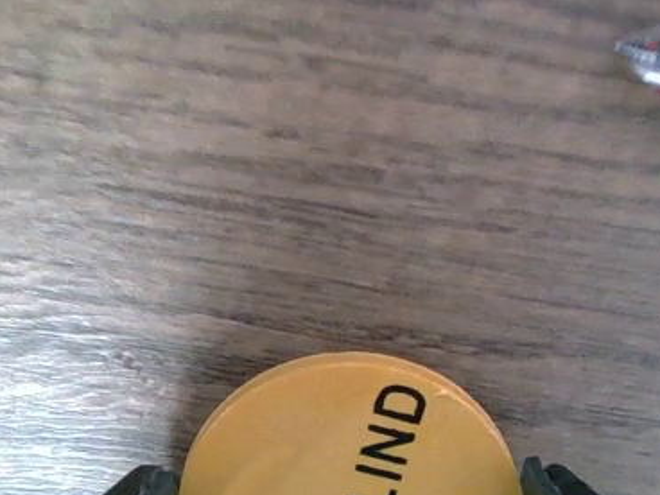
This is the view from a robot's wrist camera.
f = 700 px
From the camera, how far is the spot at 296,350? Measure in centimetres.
9.8 centimetres
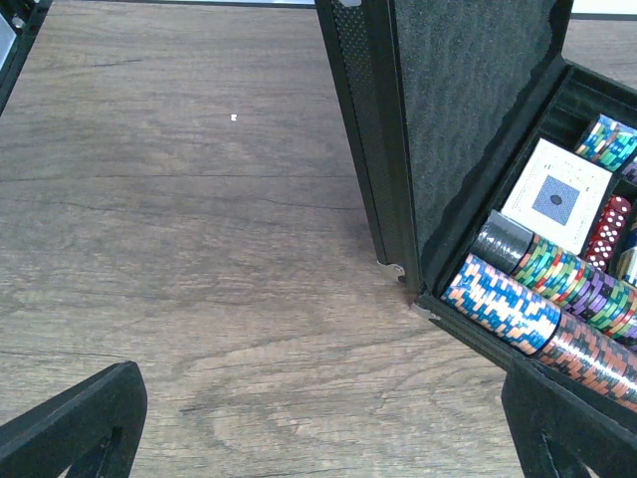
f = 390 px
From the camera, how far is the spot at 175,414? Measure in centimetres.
25.8 centimetres
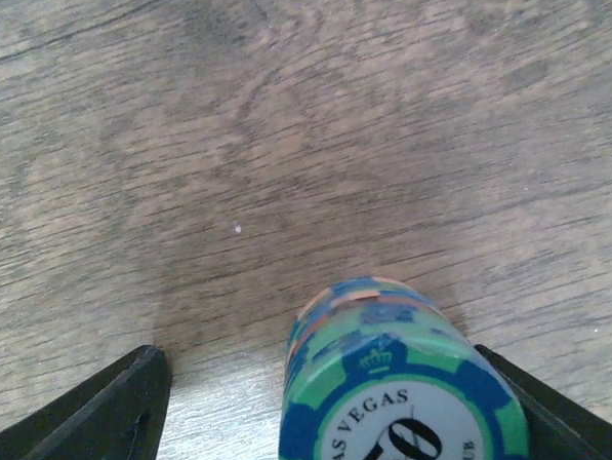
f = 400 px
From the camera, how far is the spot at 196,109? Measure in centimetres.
9.0 centimetres
